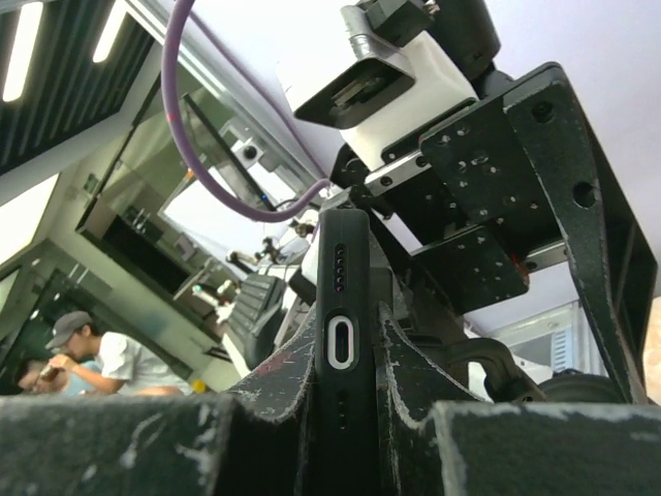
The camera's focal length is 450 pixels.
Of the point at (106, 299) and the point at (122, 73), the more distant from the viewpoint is the point at (106, 299).
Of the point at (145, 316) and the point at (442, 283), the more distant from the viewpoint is the point at (145, 316).
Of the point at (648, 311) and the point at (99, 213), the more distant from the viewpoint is the point at (99, 213).
